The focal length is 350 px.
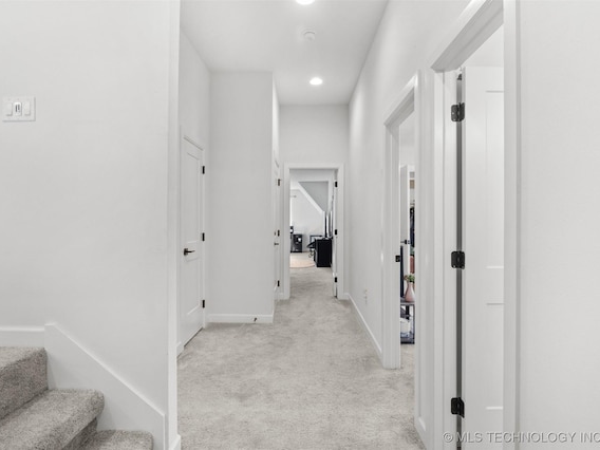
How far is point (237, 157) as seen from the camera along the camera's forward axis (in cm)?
419

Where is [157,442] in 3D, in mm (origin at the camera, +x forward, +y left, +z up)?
(1633, 658, -1005)

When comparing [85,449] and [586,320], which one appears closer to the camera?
[586,320]

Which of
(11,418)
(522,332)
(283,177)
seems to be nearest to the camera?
(522,332)

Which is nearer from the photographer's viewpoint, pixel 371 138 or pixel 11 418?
pixel 11 418

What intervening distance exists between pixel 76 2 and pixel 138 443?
2.04 meters

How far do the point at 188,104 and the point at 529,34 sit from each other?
2.97m

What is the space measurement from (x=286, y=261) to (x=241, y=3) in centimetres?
348

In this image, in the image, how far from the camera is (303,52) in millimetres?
3711

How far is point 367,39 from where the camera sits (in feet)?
11.3

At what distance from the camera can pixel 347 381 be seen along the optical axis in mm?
2594

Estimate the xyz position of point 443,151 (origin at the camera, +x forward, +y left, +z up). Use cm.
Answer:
(172, -69, 36)

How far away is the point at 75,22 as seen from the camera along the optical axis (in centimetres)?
166

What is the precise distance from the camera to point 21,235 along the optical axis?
5.49ft

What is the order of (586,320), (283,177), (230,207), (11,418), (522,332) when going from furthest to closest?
(283,177) > (230,207) > (11,418) > (522,332) > (586,320)

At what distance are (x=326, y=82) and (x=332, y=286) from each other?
11.5 ft

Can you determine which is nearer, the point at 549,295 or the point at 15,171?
the point at 549,295

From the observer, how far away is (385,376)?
2.69 meters

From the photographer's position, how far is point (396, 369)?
2817 millimetres

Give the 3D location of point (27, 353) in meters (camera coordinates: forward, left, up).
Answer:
(1.57, 1.21, -0.57)

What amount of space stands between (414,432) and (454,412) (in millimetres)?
368

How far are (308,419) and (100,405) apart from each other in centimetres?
112

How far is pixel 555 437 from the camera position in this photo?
0.93 m
